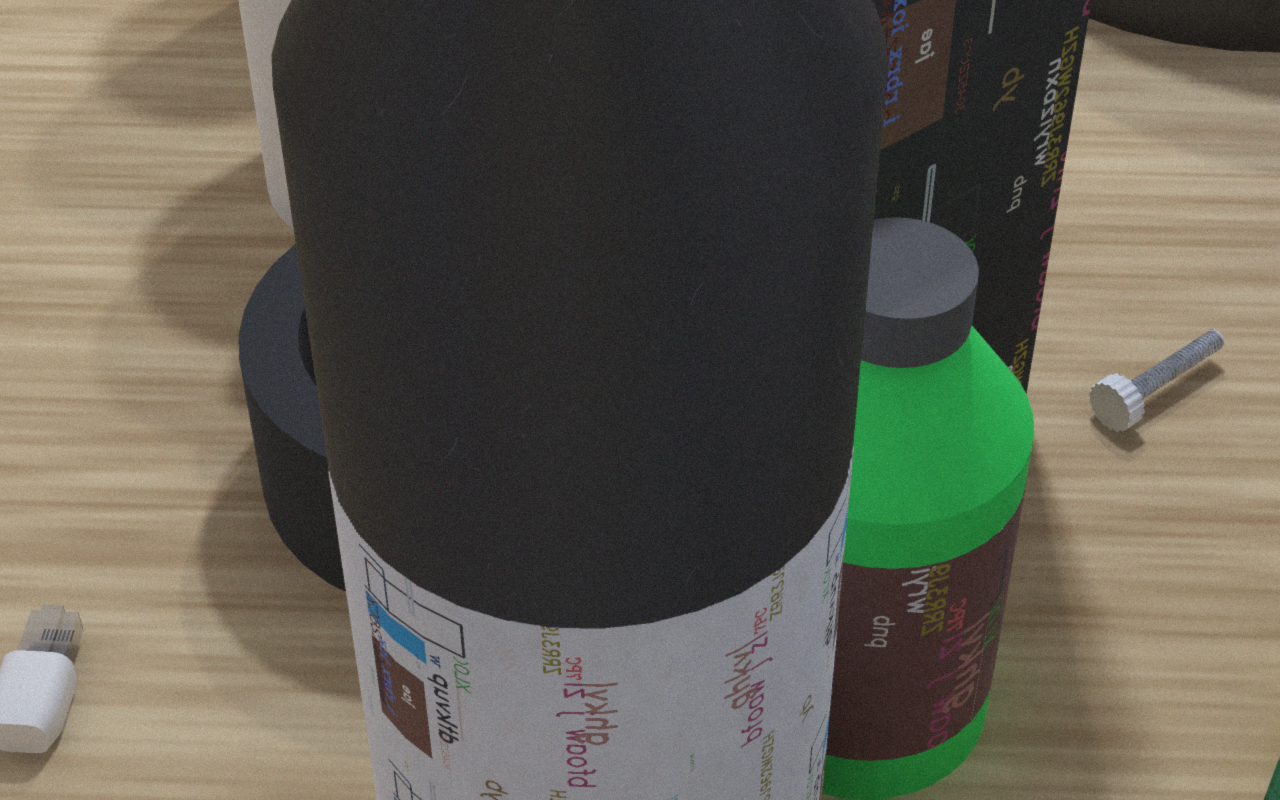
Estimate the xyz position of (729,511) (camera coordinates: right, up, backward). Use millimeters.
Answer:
(13, -17, -332)

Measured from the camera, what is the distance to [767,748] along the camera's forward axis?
38.3 centimetres

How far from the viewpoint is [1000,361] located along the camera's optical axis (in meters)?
0.46

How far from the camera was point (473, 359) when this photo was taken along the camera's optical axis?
305mm

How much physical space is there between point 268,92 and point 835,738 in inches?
9.88

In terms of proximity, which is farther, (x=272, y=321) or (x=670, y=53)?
(x=272, y=321)

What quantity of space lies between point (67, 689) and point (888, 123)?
0.23 m

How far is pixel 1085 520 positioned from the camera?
1.861ft

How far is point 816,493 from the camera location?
0.35 meters

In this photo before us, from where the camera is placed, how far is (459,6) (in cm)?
28.2

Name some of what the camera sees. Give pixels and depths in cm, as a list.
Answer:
- plug (39, 680): 51.4 cm

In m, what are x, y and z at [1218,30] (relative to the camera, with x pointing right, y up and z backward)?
(0.184, 0.117, -0.707)

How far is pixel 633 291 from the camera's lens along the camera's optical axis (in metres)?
0.29

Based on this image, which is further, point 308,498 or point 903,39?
point 308,498

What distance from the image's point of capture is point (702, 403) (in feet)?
1.03

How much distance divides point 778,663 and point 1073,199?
1.069 ft

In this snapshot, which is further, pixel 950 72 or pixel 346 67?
pixel 950 72

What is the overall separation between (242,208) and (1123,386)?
260 mm
